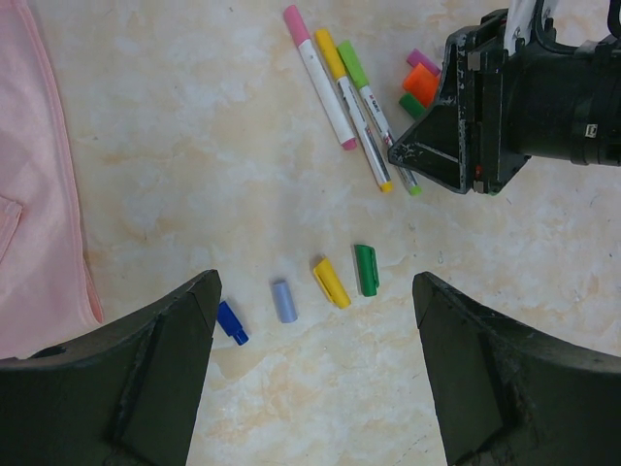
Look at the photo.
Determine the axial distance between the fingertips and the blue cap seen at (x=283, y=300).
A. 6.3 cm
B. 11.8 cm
A
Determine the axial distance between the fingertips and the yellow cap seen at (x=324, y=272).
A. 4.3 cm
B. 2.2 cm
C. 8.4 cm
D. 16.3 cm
C
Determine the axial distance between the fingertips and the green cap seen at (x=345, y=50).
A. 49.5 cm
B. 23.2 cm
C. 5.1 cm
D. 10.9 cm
B
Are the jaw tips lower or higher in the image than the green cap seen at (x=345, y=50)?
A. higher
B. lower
B
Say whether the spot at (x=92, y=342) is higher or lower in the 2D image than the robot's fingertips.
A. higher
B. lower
B
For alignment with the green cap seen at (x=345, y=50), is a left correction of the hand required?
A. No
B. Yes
A
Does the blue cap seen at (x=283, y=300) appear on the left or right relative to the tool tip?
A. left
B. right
A
